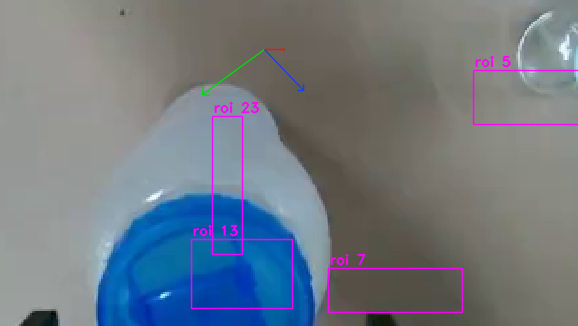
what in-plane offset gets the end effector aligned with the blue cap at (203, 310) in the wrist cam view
Left: 0.2 cm, up: 1.2 cm
